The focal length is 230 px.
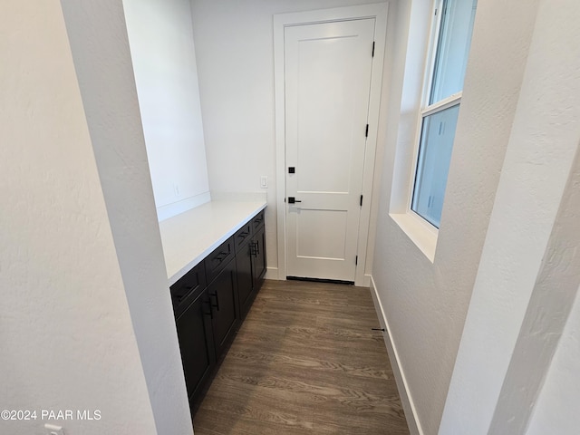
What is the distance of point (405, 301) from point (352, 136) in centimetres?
151

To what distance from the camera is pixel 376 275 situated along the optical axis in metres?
2.30

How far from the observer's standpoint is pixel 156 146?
178cm

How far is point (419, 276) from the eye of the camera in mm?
1255

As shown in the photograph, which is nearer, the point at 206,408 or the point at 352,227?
the point at 206,408

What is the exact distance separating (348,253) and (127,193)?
2252 mm

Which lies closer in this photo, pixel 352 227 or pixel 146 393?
pixel 146 393

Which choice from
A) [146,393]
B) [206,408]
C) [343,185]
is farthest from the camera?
[343,185]

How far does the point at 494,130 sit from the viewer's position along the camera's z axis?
2.30ft

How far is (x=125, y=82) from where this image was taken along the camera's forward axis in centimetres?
59

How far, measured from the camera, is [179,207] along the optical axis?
6.74ft

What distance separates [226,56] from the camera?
223 cm

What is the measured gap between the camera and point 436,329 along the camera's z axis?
3.36 feet

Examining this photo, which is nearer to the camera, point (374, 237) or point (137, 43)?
point (137, 43)

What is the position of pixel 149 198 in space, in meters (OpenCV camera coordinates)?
(-0.41, -0.05, 0.68)

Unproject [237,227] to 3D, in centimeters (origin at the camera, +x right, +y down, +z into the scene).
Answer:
(-38, 8, 171)

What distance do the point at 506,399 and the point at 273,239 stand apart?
220cm

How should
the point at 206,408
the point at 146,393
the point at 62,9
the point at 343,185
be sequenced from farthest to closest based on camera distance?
the point at 343,185 → the point at 206,408 → the point at 146,393 → the point at 62,9

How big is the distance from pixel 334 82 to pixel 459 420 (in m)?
2.33

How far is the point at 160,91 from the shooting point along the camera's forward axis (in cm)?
182

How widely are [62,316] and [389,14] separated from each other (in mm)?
2756

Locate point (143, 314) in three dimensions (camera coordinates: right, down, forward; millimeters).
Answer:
(-426, 281, 683)

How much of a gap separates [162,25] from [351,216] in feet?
7.45
